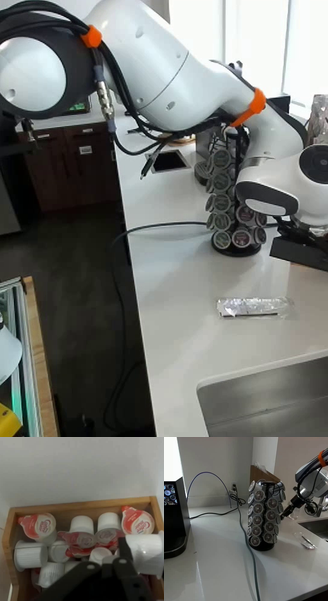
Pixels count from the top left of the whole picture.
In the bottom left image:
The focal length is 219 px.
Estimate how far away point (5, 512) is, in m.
0.258
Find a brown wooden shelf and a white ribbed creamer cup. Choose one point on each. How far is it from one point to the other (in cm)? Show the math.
Brown wooden shelf: pixel (83, 506), depth ≈ 24.8 cm
White ribbed creamer cup: pixel (149, 554), depth ≈ 15.4 cm
Difference in the image plane ≈ 7.0 cm
Depth difference = 24.8 − 15.4 = 9.4 cm
Straight-line distance = √(difference in the image plane² + depth difference²) = √(7.0² + 9.4²) = 11.7 cm
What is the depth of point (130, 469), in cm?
21.6
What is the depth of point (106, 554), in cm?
25.6
